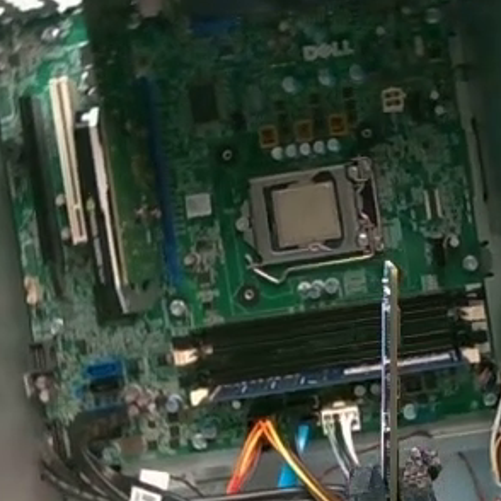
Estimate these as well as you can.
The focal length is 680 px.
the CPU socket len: 2.8 inches
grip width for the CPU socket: 1.9 inches
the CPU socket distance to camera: 13.9 inches
